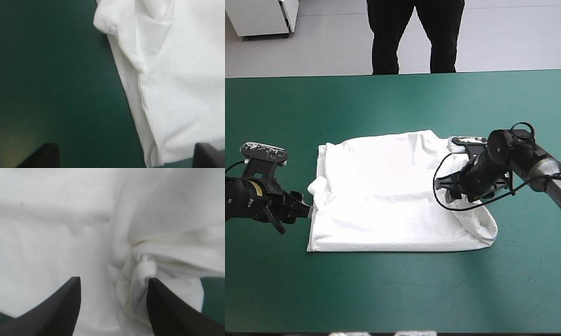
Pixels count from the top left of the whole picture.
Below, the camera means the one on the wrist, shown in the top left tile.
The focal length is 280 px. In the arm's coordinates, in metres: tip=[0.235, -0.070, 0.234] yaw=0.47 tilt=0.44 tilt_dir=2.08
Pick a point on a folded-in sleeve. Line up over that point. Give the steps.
Folded-in sleeve: pixel (128, 22)
Going straight down, the gripper lands at: (130, 132)
Offset right in the picture ≈ 0.001 m
Offset up in the picture ≈ 0.102 m
Picture right, in the arm's axes = (cos(yaw), sin(yaw)) = (cos(0.47), sin(0.47)) = (0.892, 0.453)
Picture up, in the arm's axes = (-sin(yaw), cos(yaw)) = (-0.453, 0.892)
Move = offset right × picture right + offset up × picture up = 0.001 × (0.892, 0.453) + 0.102 × (-0.453, 0.892) = (-0.045, 0.091) m
New position = tip + move = (0.235, -0.070) + (-0.045, 0.091) = (0.190, 0.021) m
Distance to move = √((-0.045)² + 0.091²) = 0.102 m
Already lined up (within 0.02 m)? 0.102 ≥ 0.02, so no
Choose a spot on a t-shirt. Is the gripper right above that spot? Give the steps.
T-shirt: pixel (219, 69)
Going straight down, the gripper lands at: (130, 132)
Offset right in the picture ≈ 0.091 m
Offset up in the picture ≈ 0.062 m
Picture right, in the arm's axes = (cos(yaw), sin(yaw)) = (cos(0.47), sin(0.47)) = (0.892, 0.453)
Picture up, in the arm's axes = (-sin(yaw), cos(yaw)) = (-0.453, 0.892)
Move = offset right × picture right + offset up × picture up = 0.091 × (0.892, 0.453) + 0.062 × (-0.453, 0.892) = (0.053, 0.097) m
New position = tip + move = (0.235, -0.070) + (0.053, 0.097) = (0.288, 0.027) m
Distance to move = √(0.053² + 0.097²) = 0.111 m
Lined up (within 0.02 m)? 0.111 ≥ 0.02, so no
